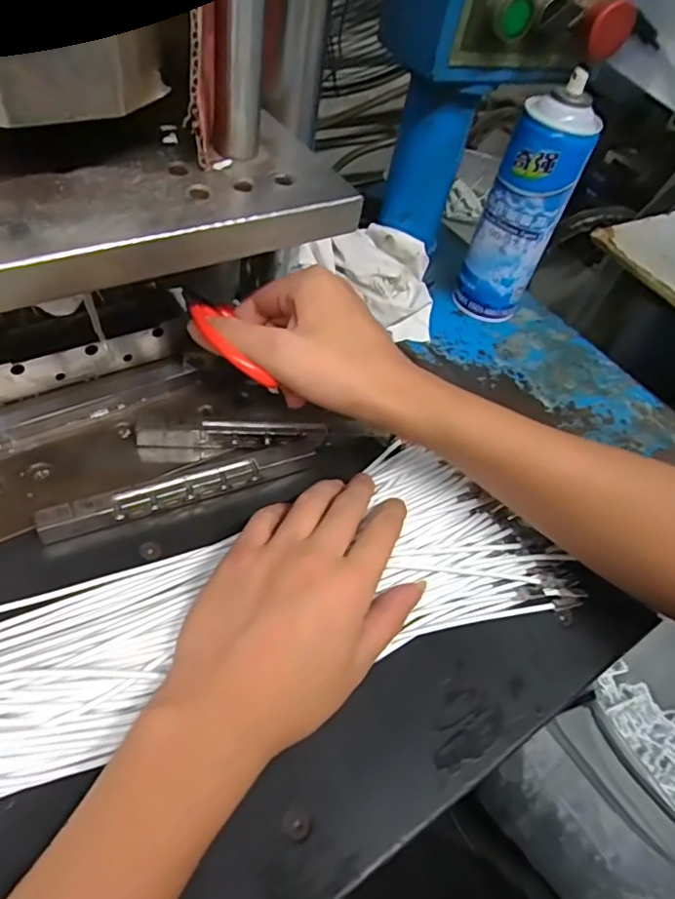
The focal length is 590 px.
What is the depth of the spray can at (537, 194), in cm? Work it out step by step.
Edges: (581, 66), (479, 320)
True size ≈ 23.7 cm
Size in the image = √((581 - 479)² + (320 - 66)²) = 274 px
Distance = focal length · true size / size in the image = 590 · 23.7 / 274 = 51.0 cm
